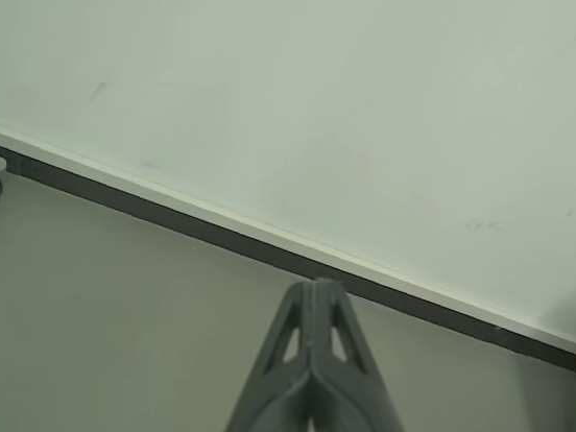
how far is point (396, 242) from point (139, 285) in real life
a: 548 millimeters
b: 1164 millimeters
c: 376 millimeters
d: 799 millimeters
c

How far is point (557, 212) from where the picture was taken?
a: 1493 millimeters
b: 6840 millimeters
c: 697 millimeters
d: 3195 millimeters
c

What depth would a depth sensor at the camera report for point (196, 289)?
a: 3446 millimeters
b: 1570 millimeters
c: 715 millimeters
c

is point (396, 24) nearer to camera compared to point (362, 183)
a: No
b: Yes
b

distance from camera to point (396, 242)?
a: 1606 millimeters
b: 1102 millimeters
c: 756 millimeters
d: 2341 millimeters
c

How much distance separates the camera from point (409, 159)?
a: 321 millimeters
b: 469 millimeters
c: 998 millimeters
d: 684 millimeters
d

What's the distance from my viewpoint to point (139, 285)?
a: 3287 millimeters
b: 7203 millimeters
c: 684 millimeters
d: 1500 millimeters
c

